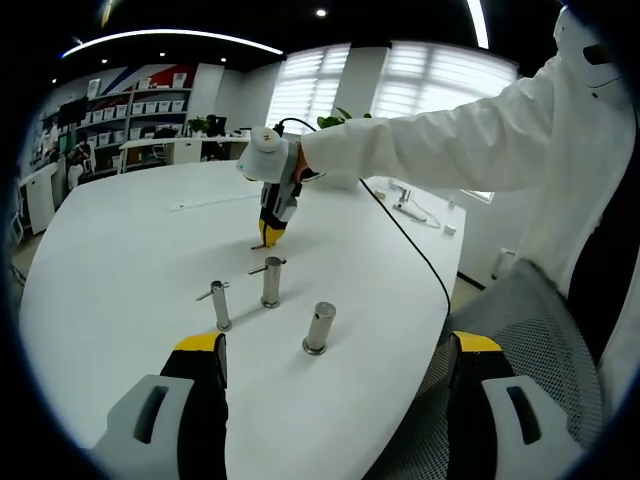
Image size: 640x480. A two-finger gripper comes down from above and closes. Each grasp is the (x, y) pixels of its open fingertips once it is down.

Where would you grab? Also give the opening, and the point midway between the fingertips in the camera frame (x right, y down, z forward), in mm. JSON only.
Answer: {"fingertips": [[236, 288], [295, 277]], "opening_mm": 77, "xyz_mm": [-79, 47, 241]}

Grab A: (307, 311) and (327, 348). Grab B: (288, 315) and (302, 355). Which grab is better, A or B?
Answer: A

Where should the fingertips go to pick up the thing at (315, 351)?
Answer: [[301, 325], [335, 331]]

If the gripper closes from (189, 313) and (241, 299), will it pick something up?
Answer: Yes

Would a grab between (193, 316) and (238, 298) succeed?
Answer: Yes

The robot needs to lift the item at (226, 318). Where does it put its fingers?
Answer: [[200, 318], [234, 299]]

